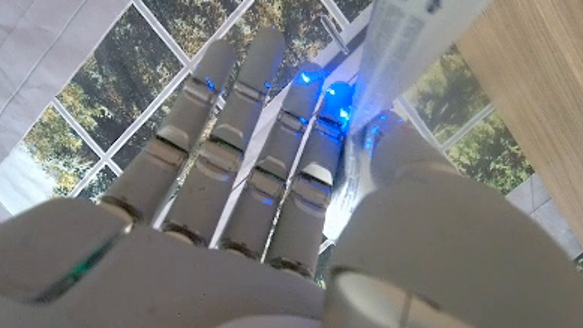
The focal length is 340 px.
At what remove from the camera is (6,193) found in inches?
20.73

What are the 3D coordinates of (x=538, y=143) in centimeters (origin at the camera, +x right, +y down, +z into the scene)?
(31.3, -2.4, 46.5)

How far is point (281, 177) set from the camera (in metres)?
0.12

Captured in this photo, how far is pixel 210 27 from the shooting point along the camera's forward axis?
0.47m

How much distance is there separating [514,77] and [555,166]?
0.448 ft

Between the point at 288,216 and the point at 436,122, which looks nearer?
the point at 288,216

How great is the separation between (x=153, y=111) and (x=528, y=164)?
1.839ft

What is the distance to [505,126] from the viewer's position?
0.51 m

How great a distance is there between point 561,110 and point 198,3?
1.474ft

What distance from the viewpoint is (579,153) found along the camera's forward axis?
0.40 m

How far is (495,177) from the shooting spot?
531 mm

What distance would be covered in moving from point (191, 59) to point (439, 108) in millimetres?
365

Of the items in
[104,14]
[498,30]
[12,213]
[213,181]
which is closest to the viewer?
[213,181]

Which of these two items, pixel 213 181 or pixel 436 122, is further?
pixel 436 122

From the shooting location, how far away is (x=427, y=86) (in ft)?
1.63

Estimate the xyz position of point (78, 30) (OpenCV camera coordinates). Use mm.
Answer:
(-318, -183, 474)

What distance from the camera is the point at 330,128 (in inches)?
5.38

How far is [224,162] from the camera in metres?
0.12

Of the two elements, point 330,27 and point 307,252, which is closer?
point 307,252

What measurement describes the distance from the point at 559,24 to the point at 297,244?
0.32 meters

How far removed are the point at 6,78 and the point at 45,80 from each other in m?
0.07

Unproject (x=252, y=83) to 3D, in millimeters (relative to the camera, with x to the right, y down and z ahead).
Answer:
(-16, -30, 134)

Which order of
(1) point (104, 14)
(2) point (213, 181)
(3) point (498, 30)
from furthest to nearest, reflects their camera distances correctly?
1. (1) point (104, 14)
2. (3) point (498, 30)
3. (2) point (213, 181)
